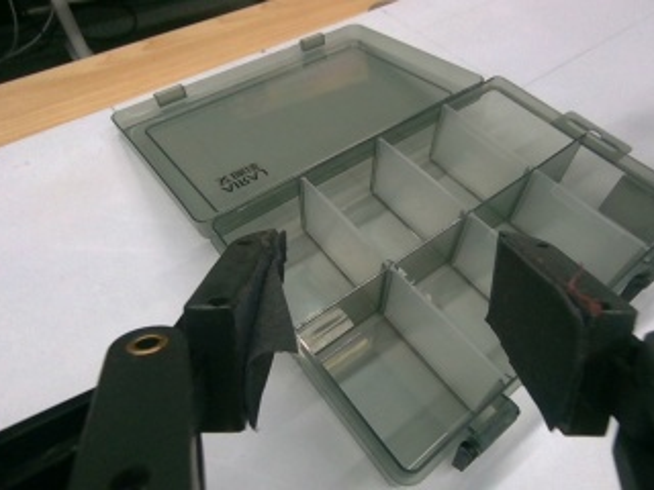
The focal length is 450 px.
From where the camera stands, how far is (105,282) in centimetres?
22.6

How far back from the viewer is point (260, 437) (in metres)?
0.183

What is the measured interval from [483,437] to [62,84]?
1.258 ft

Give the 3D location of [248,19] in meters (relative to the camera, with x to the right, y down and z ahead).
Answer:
(-0.073, -0.210, 0.413)

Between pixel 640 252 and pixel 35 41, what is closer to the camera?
pixel 640 252

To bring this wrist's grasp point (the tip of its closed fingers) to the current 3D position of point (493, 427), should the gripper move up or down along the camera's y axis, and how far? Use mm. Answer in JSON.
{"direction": "down", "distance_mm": 57}

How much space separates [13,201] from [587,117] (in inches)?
14.73

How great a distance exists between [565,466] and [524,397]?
3.0 centimetres

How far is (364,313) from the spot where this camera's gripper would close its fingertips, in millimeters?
94

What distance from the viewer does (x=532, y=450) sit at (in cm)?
18.0

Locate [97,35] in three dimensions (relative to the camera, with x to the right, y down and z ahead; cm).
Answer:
(-79.4, -72.5, 155.6)

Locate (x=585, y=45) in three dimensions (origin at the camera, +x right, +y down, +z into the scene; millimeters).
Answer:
(219, -169, 365)

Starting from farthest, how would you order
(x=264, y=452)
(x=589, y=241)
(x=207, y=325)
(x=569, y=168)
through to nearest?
(x=569, y=168) > (x=589, y=241) > (x=264, y=452) > (x=207, y=325)

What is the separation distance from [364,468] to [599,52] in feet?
1.236

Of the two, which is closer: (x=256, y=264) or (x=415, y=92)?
(x=256, y=264)

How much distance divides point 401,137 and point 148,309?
0.158m

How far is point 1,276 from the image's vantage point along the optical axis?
0.227m

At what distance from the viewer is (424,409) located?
189 millimetres

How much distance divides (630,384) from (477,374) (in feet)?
0.352

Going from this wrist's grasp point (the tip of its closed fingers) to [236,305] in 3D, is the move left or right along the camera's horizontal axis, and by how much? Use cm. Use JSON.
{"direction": "left", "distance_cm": 2.9}

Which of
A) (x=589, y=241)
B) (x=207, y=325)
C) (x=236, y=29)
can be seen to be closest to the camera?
(x=207, y=325)

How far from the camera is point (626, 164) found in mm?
227

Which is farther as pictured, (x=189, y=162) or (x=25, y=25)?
(x=25, y=25)

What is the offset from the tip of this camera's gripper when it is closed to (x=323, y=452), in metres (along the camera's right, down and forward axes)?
(-0.015, 0.077, 0.067)

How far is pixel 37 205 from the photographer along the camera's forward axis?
25.5 cm

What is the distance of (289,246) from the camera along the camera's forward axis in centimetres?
23.9

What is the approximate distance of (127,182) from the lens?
0.872 feet
